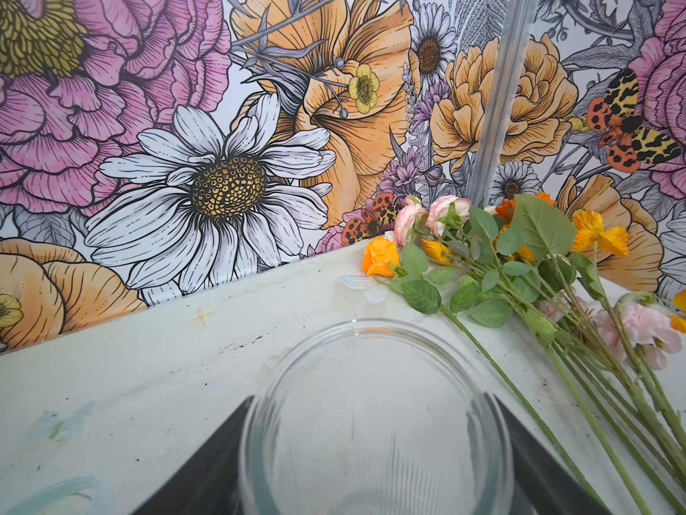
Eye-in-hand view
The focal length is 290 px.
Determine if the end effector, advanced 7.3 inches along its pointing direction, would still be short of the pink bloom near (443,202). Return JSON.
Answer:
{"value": true}
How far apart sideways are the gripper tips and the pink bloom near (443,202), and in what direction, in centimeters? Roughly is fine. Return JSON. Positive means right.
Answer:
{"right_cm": 11}
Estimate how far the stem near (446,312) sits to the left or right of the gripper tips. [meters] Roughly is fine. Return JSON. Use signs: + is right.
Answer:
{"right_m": 0.10}
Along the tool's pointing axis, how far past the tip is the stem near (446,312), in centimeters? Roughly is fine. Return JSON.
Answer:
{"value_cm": 25}
